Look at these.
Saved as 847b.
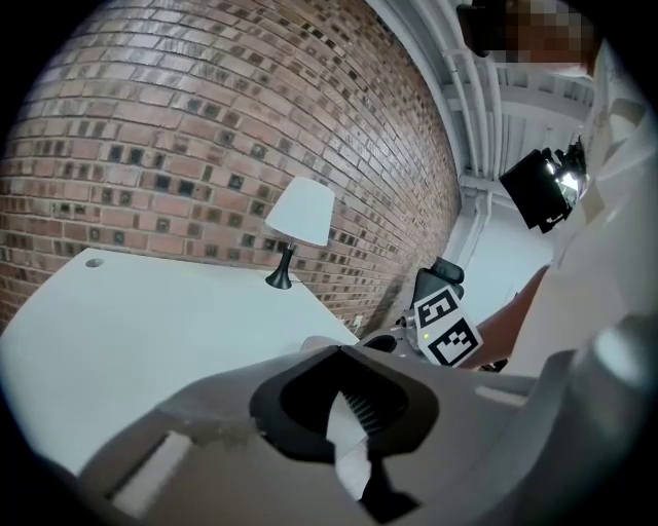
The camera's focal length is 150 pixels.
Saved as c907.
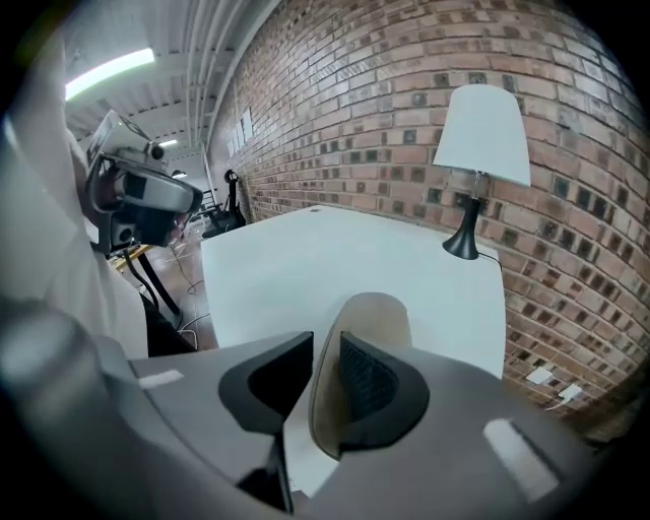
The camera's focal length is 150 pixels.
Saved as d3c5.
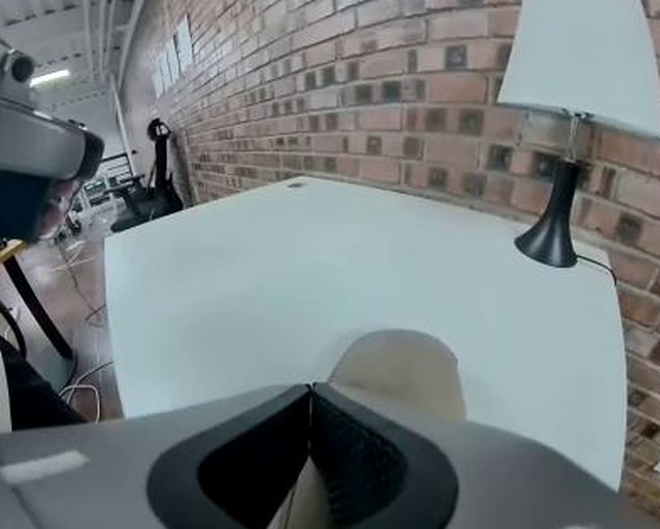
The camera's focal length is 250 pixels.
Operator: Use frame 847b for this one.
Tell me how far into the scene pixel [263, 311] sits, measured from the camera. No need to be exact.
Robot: 0.37m
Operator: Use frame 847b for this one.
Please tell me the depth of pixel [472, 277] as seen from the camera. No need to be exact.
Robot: 1.80m
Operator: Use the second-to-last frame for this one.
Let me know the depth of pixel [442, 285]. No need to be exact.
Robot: 0.23m
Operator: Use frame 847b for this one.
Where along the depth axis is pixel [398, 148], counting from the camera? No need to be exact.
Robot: 0.75m
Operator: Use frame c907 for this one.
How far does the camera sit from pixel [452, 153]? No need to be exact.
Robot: 0.20m
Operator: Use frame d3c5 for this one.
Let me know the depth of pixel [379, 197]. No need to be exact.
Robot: 0.55m
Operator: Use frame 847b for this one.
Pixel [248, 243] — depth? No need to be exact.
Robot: 0.51m
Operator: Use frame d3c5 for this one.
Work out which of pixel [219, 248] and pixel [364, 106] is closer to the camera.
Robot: Pixel [219, 248]
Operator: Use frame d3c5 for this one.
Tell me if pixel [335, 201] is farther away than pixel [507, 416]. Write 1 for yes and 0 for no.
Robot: 1
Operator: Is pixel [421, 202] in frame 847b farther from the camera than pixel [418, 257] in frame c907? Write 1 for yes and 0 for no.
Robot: 1
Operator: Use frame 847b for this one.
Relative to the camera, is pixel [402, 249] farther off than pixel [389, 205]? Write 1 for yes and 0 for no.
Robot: 1
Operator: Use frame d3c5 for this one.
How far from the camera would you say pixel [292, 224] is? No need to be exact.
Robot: 0.44m
